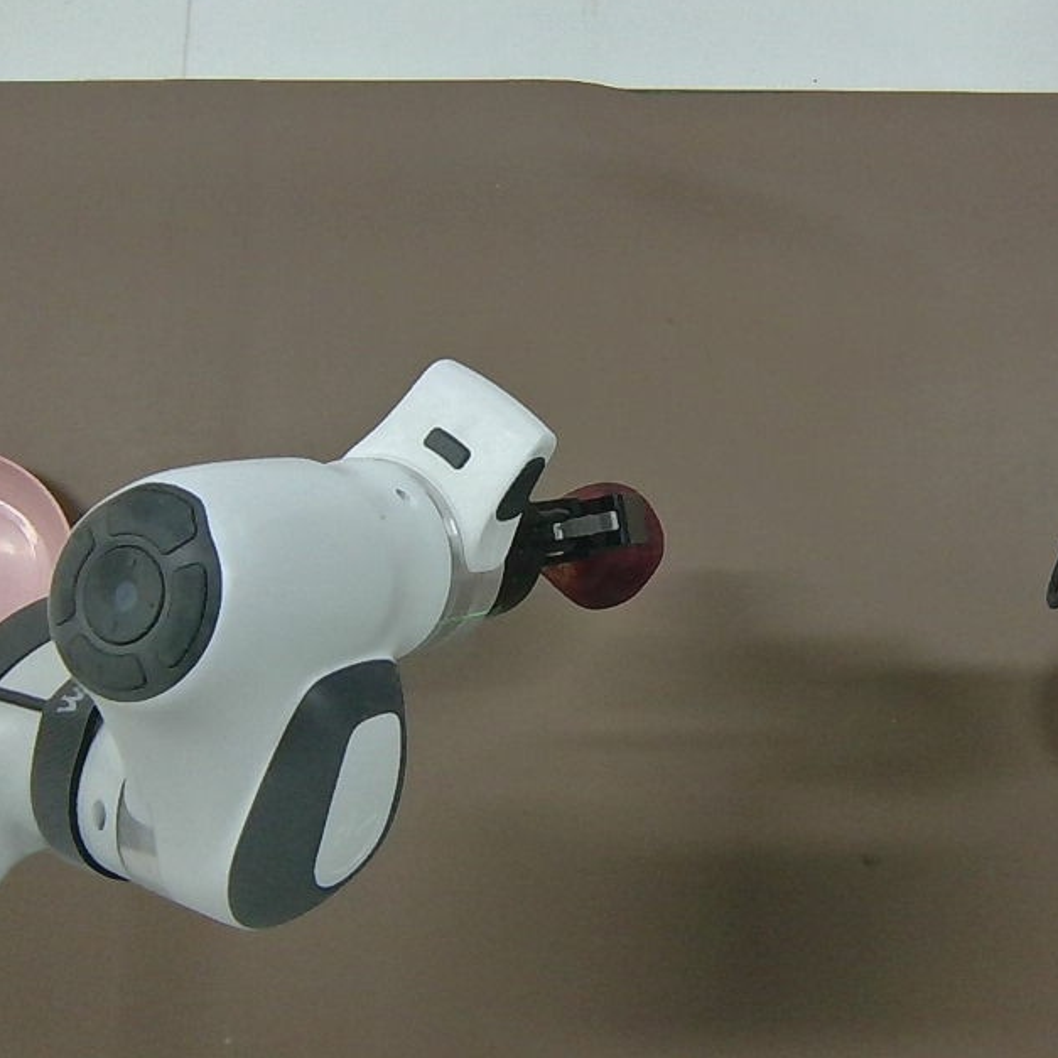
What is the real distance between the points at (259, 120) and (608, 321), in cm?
32.7
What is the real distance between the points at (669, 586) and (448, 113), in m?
0.418
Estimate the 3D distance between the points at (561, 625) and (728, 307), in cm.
28.0
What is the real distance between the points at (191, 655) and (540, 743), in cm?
50.2
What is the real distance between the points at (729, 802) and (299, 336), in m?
0.486
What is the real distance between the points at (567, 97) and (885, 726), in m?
0.552
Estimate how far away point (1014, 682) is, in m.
0.866
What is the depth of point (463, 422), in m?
0.502
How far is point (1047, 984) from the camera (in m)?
0.841
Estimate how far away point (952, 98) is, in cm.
93.2
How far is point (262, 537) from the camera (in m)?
0.388
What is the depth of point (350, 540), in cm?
42.2
